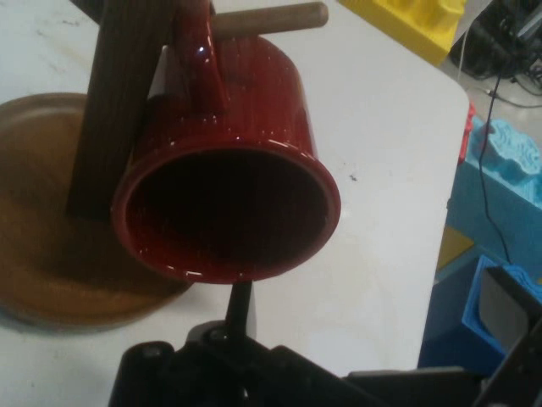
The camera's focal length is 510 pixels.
- Looking at this photo, what's the depth of the spot at pixel column 200, row 69? Reply in plain English.
- The spot at pixel column 200, row 69 appears at a camera distance of 193 millimeters.
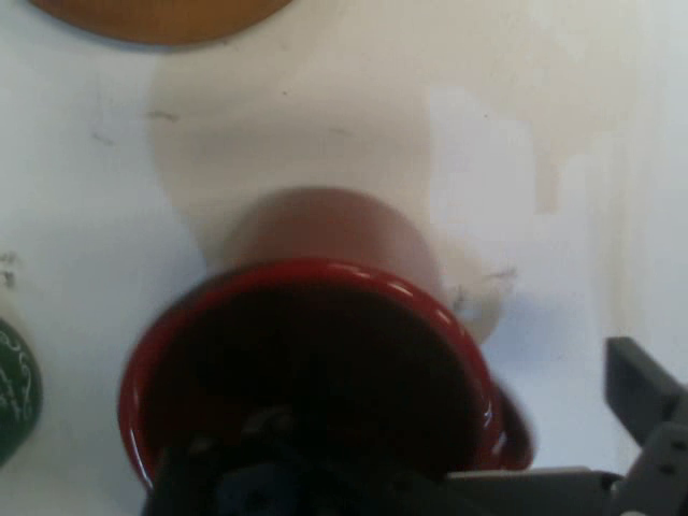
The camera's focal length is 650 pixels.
- Looking at this photo, what's the depth of the spot at pixel column 153, row 203? Reply in plain English.
- The spot at pixel column 153, row 203 appears at a camera distance of 245 millimeters.
